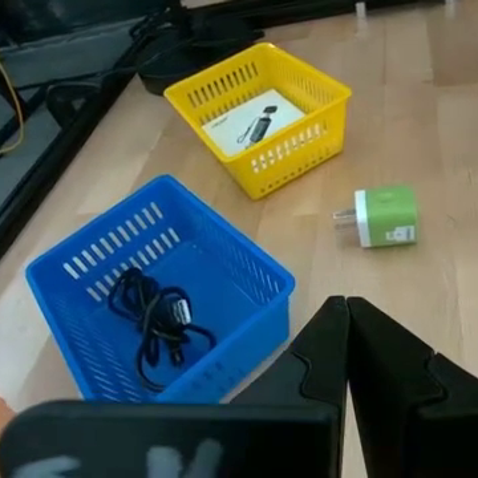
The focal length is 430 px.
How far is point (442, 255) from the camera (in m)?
0.278
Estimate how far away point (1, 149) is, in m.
2.572
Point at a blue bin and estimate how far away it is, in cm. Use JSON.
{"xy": [162, 234], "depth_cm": 32.3}
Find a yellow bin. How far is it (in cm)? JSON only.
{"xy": [262, 68], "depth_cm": 42.5}
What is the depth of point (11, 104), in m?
2.656
